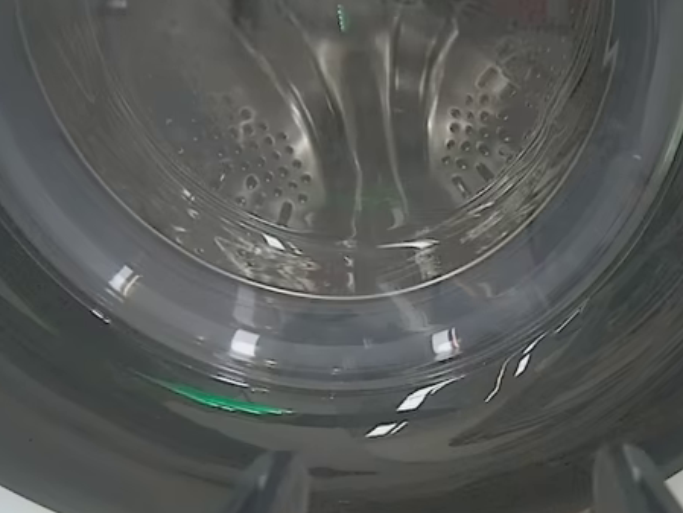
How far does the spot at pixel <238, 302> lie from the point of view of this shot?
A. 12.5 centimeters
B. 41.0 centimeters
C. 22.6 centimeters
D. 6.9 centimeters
B. 41.0 centimeters
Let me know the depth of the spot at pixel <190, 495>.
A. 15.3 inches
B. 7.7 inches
A. 15.3 inches
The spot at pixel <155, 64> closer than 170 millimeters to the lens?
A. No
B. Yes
A. No
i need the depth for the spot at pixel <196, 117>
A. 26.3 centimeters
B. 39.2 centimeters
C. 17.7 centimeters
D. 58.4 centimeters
B. 39.2 centimeters
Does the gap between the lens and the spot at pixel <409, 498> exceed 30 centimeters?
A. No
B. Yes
B. Yes
